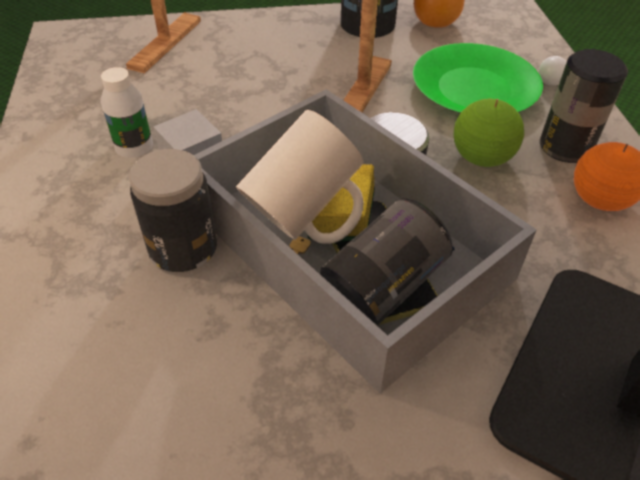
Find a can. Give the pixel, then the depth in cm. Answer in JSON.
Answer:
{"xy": [582, 104], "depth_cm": 69.8}

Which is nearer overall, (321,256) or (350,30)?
(321,256)

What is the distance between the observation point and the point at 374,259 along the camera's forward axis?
1.786ft

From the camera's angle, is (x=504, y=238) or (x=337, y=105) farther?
(x=337, y=105)

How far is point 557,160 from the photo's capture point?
30.17 inches

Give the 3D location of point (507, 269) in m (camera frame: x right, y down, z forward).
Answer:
(0.180, 0.028, 0.595)

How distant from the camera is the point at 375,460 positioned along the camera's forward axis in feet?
1.673

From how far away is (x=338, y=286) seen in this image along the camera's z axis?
55.1 cm

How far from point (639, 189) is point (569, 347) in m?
0.209

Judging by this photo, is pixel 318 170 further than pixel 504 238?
No

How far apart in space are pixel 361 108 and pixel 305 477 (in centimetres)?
48.8

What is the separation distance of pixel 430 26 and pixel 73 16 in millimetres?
2261

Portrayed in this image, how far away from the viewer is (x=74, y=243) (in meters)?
0.666

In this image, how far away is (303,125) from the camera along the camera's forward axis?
0.579m

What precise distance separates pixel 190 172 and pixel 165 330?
0.502 feet

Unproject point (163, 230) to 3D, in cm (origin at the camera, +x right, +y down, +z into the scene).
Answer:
(-14.8, -0.9, 58.7)

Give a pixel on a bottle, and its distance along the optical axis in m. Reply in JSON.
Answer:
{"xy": [125, 114], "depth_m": 0.715}

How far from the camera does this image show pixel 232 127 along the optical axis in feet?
2.636

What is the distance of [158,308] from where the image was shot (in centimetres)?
61.0
